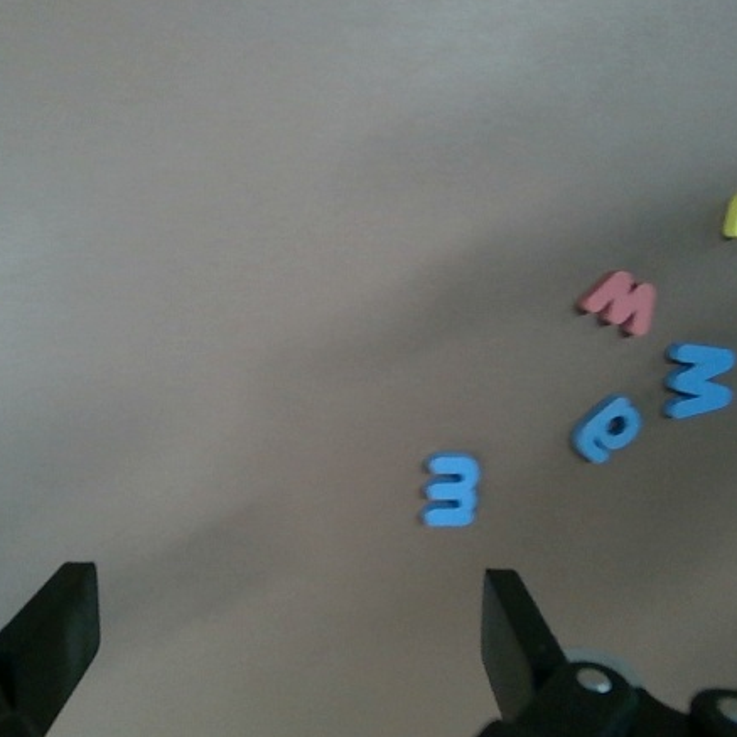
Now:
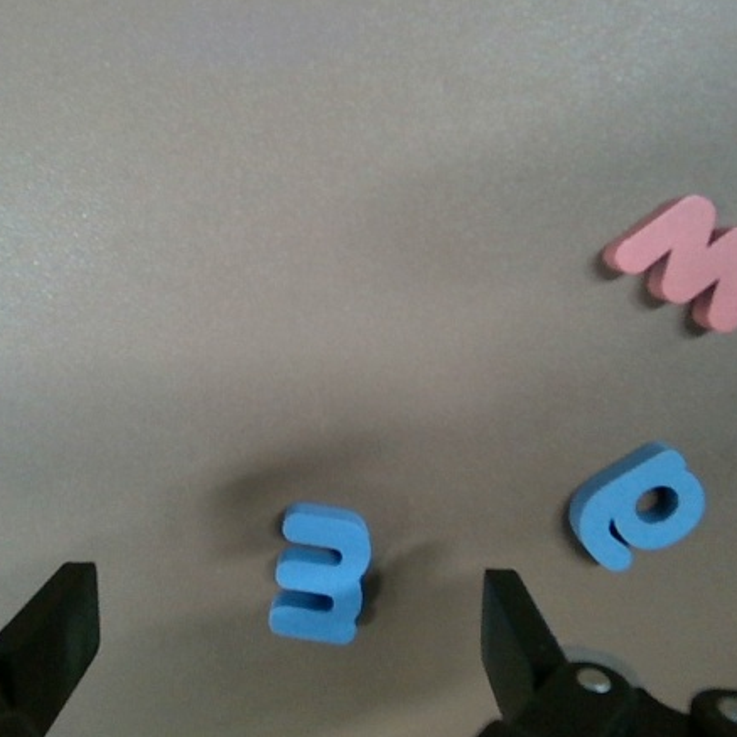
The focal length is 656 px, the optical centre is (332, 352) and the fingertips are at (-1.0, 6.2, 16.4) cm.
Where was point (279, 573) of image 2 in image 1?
[429, 492]
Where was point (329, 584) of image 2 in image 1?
[457, 493]
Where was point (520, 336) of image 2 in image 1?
[538, 349]
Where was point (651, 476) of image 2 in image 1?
[612, 412]
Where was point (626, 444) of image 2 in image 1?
[598, 397]
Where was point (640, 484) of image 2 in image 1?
[607, 417]
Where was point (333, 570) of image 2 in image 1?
[458, 485]
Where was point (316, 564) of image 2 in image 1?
[449, 483]
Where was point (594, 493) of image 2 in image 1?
[585, 425]
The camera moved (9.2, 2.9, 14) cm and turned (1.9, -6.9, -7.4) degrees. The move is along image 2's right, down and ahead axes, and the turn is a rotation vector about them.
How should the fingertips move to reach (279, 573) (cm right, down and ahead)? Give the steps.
Match in image 1: (429, 492)
Lens distortion: small
With the camera's turn undone = (429, 492) rotated by (-1.9, 6.9, 7.4) degrees = (491, 535)
Shift in x = 491 - 279 = 212 px
Pixels from centre = 491 - 332 = 159 px
Depth = (focal length × move right - pixels from centre × move ahead) / shift = (656 × 9.2 - 159 × 14) / 212 = (6035.2 - 2226) / 212 = 3809.2 / 212 = 18.0 cm
Right of the camera = (x - centre x) × depth / focal length = (279 - 332) × 18.0 / 656 = -1.5 cm
Down from the camera = (y - centre y) × depth / focal length = (573 - 352) × 18.0 / 656 = 6.1 cm
Offset = (right, down, depth) - fingertips = (-1.5, 6.1, 18.0) - (-1.0, 6.2, 16.4) = (-0.5, -0.1, 1.6) cm
Would closing now pinch that exact spot? no
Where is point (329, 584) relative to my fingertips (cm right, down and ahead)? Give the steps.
Match in image 1: (457, 493)
Lens distortion: small
With the camera's turn undone = (457, 493) rotated by (-1.9, 6.9, 7.4) degrees = (521, 541)
Shift in x = 521 - 329 = 192 px
Pixels from centre = 521 - 332 = 189 px
Depth = (focal length × move right - pixels from centre × move ahead) / shift = (656 × 9.2 - 189 × 14) / 192 = (6035.2 - 2646) / 192 = 3389.2 / 192 = 17.7 cm
Right of the camera = (x - centre x) × depth / focal length = (329 - 332) × 17.7 / 656 = -0.1 cm
Down from the camera = (y - centre y) × depth / focal length = (584 - 352) × 17.7 / 656 = 6.3 cm
Offset = (right, down, depth) - fingertips = (-0.1, 6.3, 17.7) - (-1.0, 6.2, 16.4) = (0.9, 0.1, 1.3) cm
Would closing now pinch that exact spot? maybe
